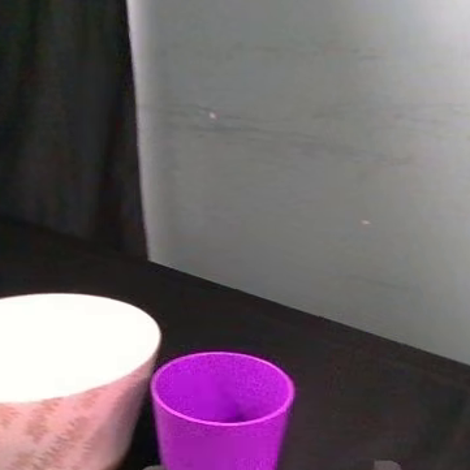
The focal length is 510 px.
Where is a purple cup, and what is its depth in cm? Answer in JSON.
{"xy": [223, 402], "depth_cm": 27.6}
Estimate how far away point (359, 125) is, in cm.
74.9
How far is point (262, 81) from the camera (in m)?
0.833
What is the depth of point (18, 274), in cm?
60.1
